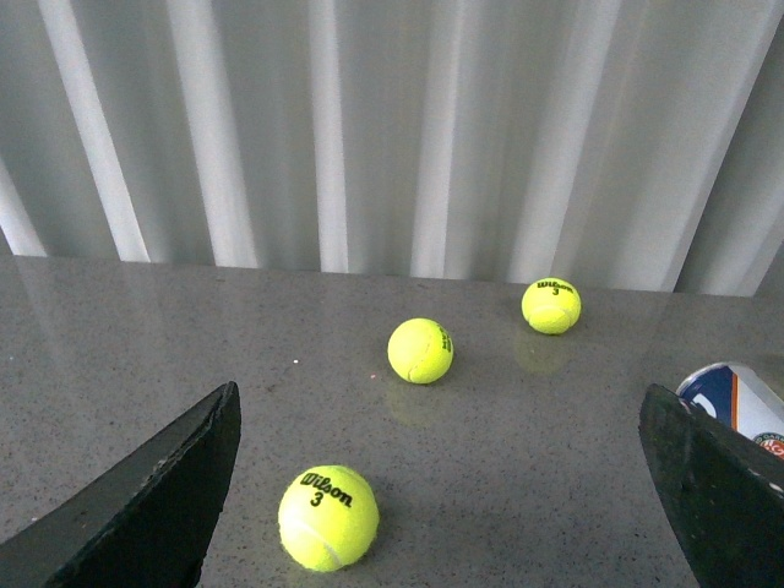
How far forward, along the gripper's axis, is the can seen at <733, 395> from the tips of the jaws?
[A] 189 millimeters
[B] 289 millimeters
A
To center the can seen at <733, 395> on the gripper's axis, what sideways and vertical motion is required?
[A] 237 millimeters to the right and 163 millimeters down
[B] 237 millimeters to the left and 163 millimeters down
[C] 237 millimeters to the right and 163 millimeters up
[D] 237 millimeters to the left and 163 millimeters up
A
